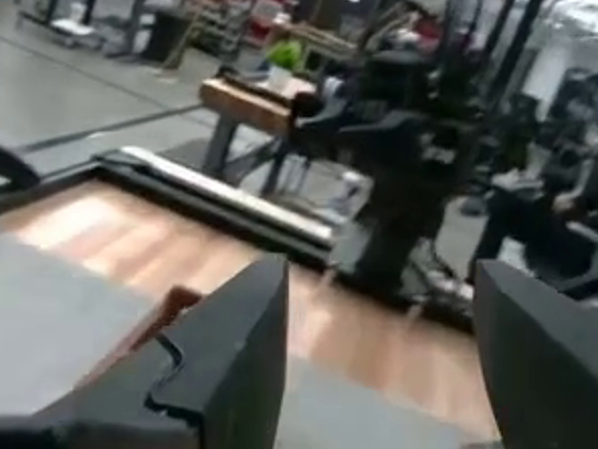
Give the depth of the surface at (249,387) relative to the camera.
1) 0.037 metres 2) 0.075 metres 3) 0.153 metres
2)
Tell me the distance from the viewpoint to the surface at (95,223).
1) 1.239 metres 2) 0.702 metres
2)
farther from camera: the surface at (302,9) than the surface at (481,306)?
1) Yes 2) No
1)
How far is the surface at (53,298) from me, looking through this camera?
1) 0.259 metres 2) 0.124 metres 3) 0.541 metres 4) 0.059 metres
3)
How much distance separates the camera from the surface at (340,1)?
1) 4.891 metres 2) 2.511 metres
1)
